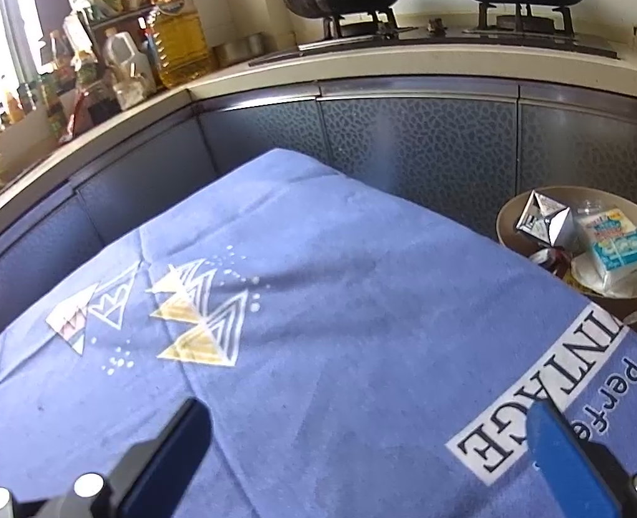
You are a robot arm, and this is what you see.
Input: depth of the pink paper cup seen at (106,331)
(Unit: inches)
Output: not found
Input: Where in the image can you see a blue cloth?
Output: (337,356)
Input: Pixel (607,318) is how far from pixel (616,98) in inches?
Output: 16.0
Input: Report the depth value at pixel (188,59). (Unit: inches)
Output: 41.2
